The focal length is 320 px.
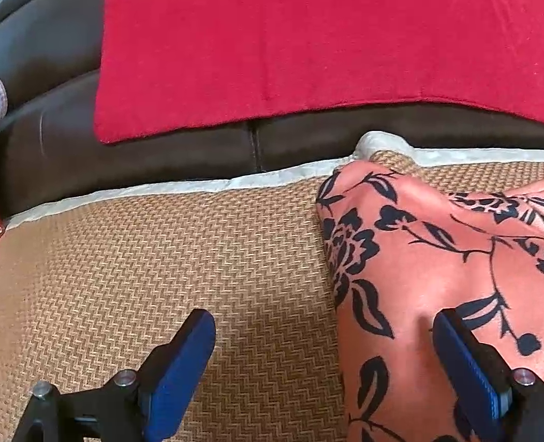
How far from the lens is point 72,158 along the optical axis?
0.409 metres

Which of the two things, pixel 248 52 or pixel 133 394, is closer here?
pixel 133 394

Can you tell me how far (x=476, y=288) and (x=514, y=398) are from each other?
0.267ft

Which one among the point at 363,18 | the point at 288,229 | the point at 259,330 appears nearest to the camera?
the point at 259,330

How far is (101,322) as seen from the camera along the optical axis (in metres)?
0.235

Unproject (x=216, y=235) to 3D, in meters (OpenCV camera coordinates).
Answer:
(-0.051, 0.013, 0.292)

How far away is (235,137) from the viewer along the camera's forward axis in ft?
1.348

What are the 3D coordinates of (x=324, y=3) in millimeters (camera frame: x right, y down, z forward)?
(57, -284, 344)

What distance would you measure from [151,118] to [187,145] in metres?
0.063

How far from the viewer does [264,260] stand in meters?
0.264

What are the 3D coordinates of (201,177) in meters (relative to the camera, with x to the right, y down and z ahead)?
(-0.097, -0.059, 0.427)

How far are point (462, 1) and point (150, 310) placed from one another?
0.542 meters

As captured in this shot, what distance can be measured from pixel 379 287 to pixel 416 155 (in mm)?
272

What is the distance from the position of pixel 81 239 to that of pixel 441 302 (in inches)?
13.75

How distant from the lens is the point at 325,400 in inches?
6.86

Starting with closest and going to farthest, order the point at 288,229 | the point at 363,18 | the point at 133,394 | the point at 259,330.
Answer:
the point at 133,394 → the point at 259,330 → the point at 288,229 → the point at 363,18

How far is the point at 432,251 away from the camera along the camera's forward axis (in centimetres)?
14.6

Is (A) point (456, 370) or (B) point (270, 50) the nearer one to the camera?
(A) point (456, 370)

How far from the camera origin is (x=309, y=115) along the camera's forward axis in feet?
1.286

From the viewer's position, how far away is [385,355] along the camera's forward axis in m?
0.120

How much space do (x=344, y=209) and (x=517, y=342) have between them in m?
0.130

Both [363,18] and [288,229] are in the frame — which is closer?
[288,229]

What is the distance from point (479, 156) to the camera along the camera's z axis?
345mm
